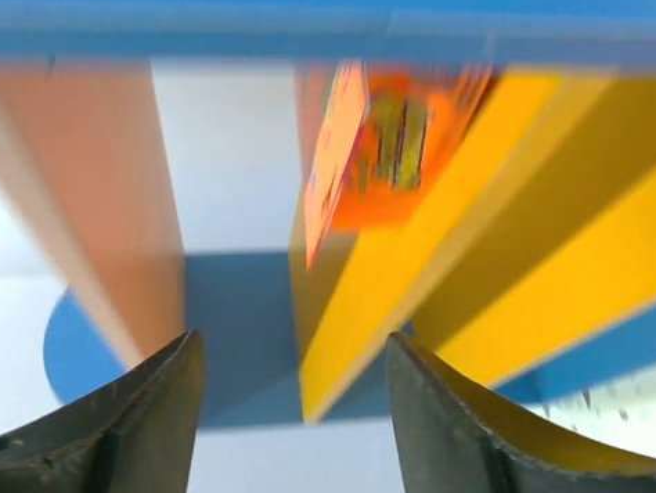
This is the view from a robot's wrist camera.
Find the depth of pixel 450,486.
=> 88 millimetres
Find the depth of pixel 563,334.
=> 343 millimetres
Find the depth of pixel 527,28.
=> 108 millimetres
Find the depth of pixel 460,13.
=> 104 millimetres
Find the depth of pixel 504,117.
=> 152 millimetres
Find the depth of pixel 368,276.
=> 292 millimetres
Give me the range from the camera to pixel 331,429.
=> 860 millimetres
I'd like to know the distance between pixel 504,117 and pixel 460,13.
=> 53 millimetres
